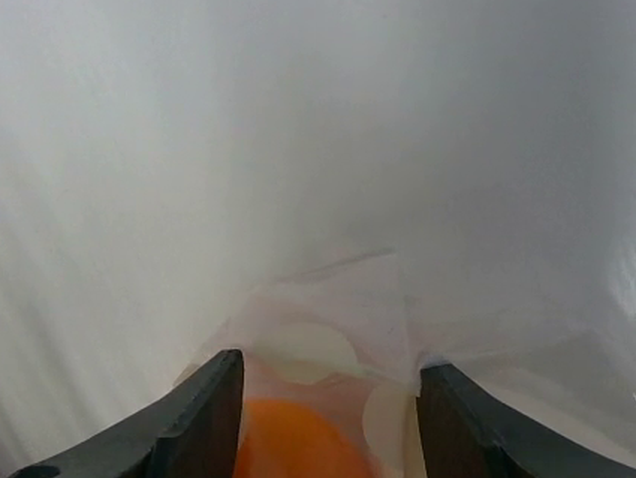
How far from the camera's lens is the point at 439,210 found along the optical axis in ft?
0.561

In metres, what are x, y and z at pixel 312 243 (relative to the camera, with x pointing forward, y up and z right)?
(0.187, -0.002, -0.002)

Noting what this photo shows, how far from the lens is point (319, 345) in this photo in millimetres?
169

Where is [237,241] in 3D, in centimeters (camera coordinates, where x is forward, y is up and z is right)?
(19.7, -0.1, -2.7)

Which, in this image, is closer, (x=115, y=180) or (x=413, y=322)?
(x=413, y=322)

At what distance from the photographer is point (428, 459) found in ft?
0.417

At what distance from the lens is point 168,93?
19.8cm

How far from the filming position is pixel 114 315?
22.0 cm

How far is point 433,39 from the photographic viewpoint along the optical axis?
16.5 cm

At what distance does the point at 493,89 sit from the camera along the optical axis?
0.530ft

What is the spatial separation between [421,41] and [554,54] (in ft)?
0.117

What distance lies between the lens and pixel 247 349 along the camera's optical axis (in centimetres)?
17.2

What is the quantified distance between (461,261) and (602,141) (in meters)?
0.049

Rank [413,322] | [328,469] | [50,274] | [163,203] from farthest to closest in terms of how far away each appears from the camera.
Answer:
1. [50,274]
2. [163,203]
3. [413,322]
4. [328,469]

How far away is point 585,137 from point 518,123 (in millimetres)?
18

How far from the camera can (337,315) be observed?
17.0cm

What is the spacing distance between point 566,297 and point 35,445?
0.730 feet

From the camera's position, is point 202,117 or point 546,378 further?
point 202,117

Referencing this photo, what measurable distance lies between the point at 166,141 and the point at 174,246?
3.6 cm

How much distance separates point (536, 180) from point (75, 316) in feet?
0.571

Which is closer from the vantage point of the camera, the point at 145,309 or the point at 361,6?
the point at 361,6

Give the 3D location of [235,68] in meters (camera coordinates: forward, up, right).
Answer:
(0.188, 0.053, -0.026)

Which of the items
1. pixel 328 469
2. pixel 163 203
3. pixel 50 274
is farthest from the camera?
pixel 50 274
